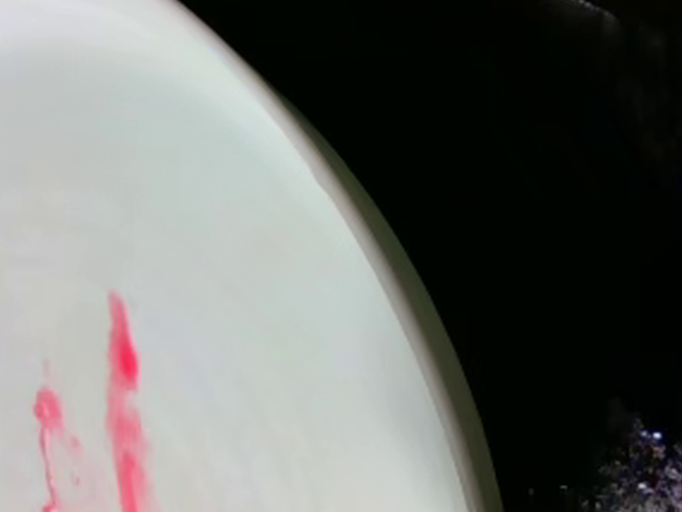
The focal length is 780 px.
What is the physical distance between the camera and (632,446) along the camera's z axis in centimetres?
11.1

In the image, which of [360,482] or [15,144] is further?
[15,144]

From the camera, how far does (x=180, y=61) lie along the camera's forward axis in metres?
0.115

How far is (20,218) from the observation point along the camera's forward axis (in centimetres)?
13.5

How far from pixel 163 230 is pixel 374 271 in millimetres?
35

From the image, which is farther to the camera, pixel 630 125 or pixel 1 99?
pixel 1 99

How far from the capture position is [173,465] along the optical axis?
12.2 cm

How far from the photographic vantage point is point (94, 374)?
0.423ft

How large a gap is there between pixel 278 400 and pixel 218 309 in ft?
0.052

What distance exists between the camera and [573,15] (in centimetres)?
10.8

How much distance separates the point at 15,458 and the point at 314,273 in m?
0.069

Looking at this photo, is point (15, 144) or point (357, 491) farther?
point (15, 144)

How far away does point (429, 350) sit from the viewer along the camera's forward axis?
0.100 metres

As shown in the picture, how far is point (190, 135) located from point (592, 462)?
0.252 ft

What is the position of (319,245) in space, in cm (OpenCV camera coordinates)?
(-0.2, -0.1, 10.7)

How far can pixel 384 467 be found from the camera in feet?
0.338

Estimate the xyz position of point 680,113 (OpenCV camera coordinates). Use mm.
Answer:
(47, -20, 103)

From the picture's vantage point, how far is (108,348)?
12.7 cm

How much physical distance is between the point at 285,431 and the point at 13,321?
0.178 ft

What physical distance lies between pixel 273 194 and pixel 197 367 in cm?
2.8

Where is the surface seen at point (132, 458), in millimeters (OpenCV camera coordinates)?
(-32, 32, 126)
